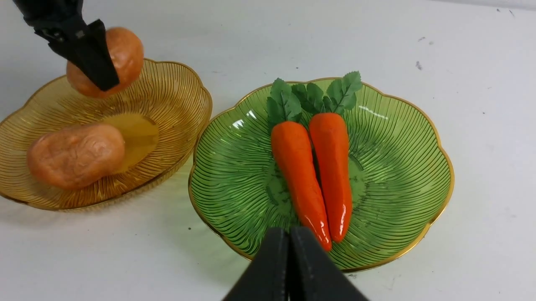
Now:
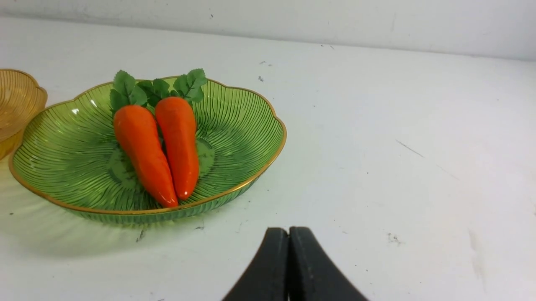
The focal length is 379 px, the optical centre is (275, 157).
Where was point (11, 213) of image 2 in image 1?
[189, 228]
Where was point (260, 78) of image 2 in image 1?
[418, 65]
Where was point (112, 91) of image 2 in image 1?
[269, 98]
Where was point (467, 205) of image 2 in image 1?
out of view
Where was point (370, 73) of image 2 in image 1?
out of view
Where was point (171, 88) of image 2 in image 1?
[325, 94]
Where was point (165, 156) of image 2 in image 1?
[319, 187]
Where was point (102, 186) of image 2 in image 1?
[261, 208]
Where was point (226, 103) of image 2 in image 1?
[380, 112]
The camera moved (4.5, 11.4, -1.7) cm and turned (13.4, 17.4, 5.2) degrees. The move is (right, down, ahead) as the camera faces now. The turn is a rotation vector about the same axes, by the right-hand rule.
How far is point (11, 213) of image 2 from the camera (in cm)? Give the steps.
Match in image 1: (189, 228)
Lens distortion: small
Corrected for the turn = (189, 228) rotated by (-13.4, -17.4, -5.2) degrees = (54, 359)
Shift in y = 359 − 213 = 146 px
Pixels from centre = 359 − 157 = 202 px
Depth = (focal length × move down − pixels from centre × move ahead) ÷ shift = (379 × 11.4 − 202 × (-1.7)) ÷ 146 = (4320.6 − (-343.4)) ÷ 146 = 4664 ÷ 146 = 31.9 cm
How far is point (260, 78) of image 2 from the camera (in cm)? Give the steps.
Match in image 1: (418, 65)
Lens distortion: small
Corrected for the turn = (418, 65) rotated by (-13.4, -17.4, -5.2) degrees = (290, 152)
Shift in y = 152 − 78 = 74 px
Pixels from centre = 152 − 157 = -5 px
Depth = (focal length × move down − pixels from centre × move ahead) ÷ shift = (379 × 11.4 − (-5) × (-1.7)) ÷ 74 = (4320.6 − 8.5) ÷ 74 = 4312.1 ÷ 74 = 58.3 cm
